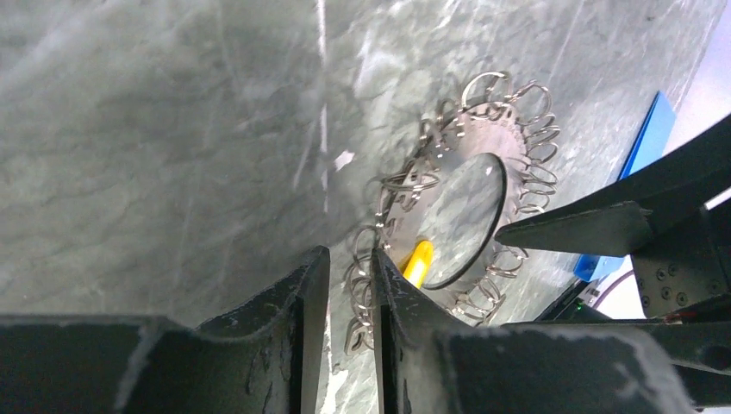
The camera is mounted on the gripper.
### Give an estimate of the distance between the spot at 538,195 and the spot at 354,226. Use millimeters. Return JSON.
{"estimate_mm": 185}

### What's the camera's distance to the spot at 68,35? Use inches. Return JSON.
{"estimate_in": 3.1}

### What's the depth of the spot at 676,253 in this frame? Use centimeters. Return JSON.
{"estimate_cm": 18.1}

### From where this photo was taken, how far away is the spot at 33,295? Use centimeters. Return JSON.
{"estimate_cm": 9.2}

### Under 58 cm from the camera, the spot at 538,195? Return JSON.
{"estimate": true}

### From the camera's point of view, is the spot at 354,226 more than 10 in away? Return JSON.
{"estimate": false}

